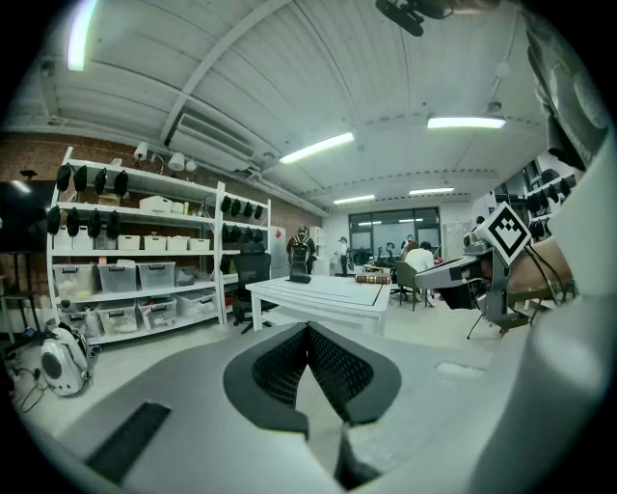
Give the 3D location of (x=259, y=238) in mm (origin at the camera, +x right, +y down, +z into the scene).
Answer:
(-795, -161, 2387)

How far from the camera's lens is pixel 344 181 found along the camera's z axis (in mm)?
3785

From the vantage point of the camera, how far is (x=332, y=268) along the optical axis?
5.470 m

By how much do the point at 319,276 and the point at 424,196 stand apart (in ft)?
18.099

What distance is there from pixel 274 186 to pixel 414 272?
10.759 ft

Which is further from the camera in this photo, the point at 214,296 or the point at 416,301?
the point at 416,301

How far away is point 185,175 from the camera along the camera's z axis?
153.3 centimetres

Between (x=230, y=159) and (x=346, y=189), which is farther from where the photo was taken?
(x=346, y=189)

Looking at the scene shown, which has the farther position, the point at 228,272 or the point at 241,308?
the point at 228,272

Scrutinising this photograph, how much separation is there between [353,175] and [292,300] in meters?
3.677

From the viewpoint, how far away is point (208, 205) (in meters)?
2.251

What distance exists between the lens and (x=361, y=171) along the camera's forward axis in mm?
3181

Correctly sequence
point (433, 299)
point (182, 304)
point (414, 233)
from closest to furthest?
point (182, 304) < point (433, 299) < point (414, 233)

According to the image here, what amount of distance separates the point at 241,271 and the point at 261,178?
206.4 cm

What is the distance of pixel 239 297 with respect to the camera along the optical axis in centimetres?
156.9

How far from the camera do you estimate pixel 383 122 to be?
158.7 cm

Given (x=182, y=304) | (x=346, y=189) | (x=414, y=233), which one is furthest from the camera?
(x=414, y=233)

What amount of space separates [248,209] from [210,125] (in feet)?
4.494

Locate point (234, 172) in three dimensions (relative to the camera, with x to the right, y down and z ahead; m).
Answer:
(-1.458, -1.542, 2.575)

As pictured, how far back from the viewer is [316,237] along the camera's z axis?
5.141 m

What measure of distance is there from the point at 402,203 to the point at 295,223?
397.3 centimetres

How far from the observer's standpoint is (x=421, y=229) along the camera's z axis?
444.2 cm

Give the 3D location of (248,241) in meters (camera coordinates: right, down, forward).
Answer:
(-0.928, -0.105, 2.208)
